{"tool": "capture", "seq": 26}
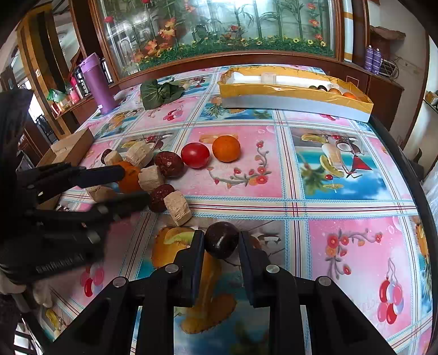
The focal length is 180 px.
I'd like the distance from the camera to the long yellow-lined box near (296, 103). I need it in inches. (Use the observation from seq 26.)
10 inches.

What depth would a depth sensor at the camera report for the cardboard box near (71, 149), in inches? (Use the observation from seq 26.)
10 inches.

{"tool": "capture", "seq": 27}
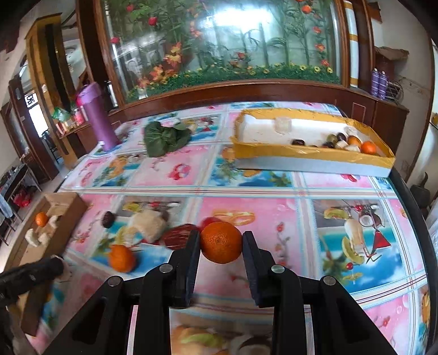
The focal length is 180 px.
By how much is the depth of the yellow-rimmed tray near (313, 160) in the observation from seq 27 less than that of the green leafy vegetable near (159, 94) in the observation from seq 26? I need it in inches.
6 inches.

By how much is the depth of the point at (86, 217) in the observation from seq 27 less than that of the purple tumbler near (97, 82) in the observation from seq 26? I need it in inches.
6 inches.

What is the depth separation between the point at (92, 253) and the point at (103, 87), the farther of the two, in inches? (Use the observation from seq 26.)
13 inches.

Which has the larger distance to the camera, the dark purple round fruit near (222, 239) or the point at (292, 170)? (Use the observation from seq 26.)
The point at (292, 170).

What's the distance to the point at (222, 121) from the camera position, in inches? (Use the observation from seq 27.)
17 inches.

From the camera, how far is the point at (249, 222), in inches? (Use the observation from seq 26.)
6 inches.

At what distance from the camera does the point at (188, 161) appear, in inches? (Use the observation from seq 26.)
8 inches.

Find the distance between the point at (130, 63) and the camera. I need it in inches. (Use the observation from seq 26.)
44 inches.

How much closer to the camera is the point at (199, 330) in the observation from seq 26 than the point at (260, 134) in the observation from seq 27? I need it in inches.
11 inches.

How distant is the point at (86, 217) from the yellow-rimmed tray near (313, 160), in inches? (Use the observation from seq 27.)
15 inches.

